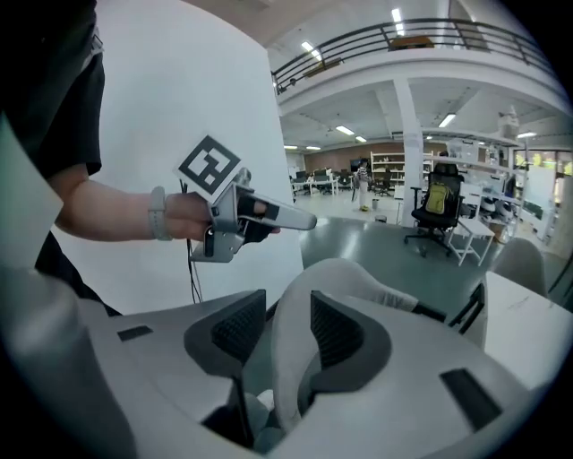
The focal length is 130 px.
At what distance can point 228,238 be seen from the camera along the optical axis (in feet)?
0.533

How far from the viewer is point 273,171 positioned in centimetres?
81.4

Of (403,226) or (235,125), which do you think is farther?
(403,226)

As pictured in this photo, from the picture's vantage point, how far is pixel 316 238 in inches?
80.78

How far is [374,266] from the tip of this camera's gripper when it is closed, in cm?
150.4

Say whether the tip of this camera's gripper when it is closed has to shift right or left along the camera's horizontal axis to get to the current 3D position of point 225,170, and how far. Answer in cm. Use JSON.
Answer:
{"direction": "left", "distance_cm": 5.7}

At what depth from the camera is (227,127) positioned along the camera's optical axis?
534mm

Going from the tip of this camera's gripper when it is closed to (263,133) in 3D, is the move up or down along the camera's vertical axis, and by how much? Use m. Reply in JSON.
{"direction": "up", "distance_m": 0.606}

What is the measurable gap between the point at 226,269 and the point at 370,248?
161.7cm

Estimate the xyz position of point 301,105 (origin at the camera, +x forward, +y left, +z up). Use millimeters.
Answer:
(2079, -274, 2328)

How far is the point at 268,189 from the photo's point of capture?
2.640 ft

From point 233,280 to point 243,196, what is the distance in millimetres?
693

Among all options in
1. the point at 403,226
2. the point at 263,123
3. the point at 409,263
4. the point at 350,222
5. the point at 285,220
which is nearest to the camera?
the point at 285,220

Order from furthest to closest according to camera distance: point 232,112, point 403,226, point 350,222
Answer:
point 350,222
point 403,226
point 232,112

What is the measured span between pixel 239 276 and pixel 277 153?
797mm

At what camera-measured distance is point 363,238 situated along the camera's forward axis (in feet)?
5.761

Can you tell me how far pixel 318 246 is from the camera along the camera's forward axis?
1.821 metres

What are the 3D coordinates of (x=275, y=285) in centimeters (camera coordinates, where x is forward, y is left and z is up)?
(95.4, 8.7, -44.1)

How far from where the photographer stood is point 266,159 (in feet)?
2.480

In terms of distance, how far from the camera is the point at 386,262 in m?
1.248

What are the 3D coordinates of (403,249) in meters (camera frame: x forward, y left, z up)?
(1.342, -1.425, -0.288)

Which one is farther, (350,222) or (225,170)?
(350,222)

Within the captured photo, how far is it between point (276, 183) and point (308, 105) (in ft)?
7.995

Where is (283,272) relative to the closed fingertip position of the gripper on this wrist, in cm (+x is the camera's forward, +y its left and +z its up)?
(89.2, 2.1, -29.7)

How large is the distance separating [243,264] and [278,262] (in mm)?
280

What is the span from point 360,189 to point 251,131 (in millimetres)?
3596

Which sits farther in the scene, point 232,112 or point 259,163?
point 259,163
